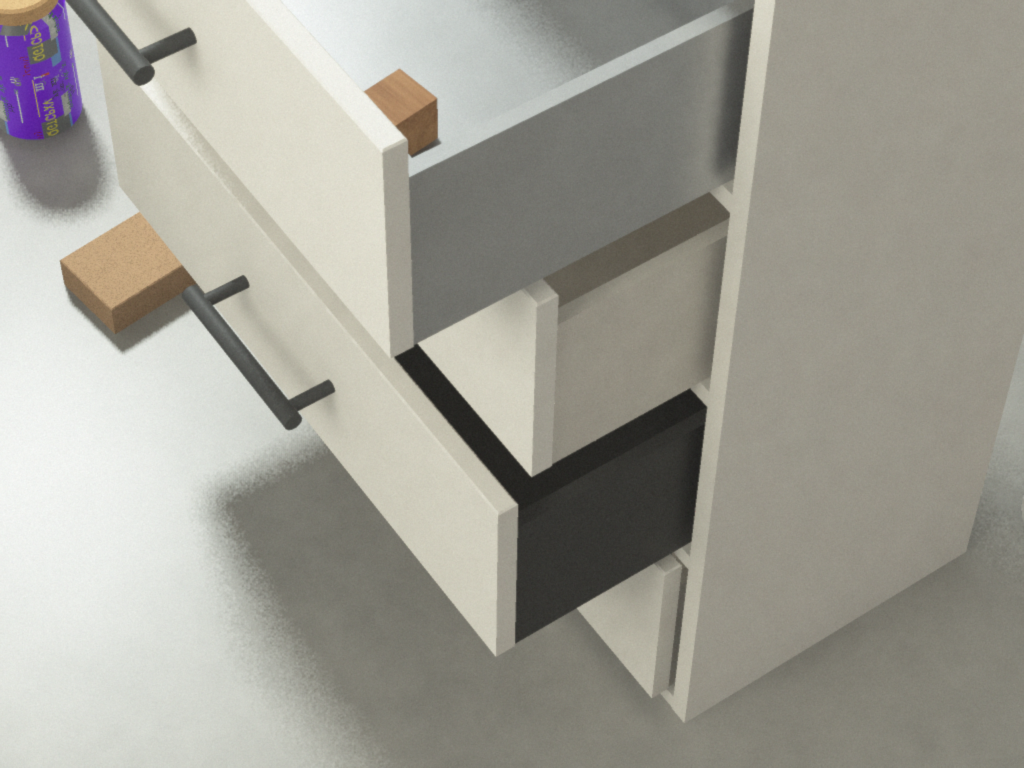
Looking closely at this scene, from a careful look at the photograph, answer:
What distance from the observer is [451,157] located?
104.3 centimetres

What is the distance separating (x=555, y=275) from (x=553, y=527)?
131mm

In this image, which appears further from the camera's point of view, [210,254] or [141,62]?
[210,254]

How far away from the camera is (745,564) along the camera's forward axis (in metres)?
1.42

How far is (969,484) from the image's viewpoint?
1.53 meters

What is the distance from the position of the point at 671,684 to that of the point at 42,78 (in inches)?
24.10

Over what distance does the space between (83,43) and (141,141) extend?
0.41 m

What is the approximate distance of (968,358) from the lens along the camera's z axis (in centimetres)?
141.3

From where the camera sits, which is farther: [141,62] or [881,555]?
[881,555]

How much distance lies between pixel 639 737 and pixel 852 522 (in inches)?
7.16

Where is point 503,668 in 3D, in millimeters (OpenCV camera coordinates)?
(-5, 170, 1546)

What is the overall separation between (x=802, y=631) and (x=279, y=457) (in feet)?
1.16

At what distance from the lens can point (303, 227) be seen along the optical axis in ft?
3.71

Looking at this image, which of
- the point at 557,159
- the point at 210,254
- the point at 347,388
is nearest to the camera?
the point at 557,159

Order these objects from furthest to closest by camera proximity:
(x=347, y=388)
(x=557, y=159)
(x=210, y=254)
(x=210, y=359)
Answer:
(x=210, y=359) → (x=210, y=254) → (x=347, y=388) → (x=557, y=159)

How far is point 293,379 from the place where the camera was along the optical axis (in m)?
1.44

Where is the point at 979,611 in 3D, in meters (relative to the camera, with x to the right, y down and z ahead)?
(0.285, 0.139, 1.575)

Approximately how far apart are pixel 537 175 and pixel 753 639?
49.3cm

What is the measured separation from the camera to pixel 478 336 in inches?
48.42

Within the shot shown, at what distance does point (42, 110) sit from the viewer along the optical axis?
5.841 ft

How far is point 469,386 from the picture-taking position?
1271mm

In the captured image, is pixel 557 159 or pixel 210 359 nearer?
pixel 557 159

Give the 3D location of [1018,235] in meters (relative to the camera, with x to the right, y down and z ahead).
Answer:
(0.264, -0.078, 1.347)
